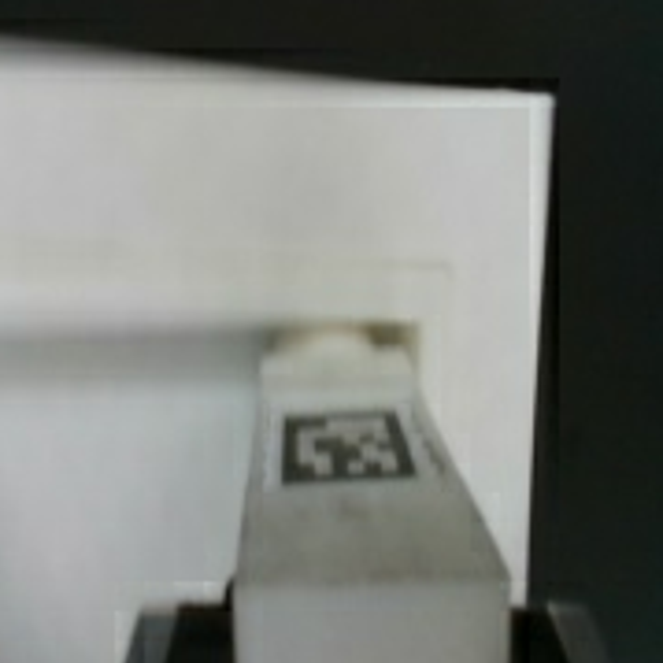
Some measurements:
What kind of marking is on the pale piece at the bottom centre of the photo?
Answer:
It has a square black-and-white marker with a blocky, pixel-like pattern.
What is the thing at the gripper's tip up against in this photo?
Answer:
A white panel-like surface
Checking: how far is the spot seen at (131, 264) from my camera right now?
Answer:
approximately 12.3 centimeters
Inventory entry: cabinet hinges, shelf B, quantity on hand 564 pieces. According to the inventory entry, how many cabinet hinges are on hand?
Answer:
There are 564 pieces on hand.
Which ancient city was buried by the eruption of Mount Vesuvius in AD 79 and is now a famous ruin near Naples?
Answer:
Pompeii
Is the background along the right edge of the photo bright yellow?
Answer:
No, the background along the right edge is very dark.
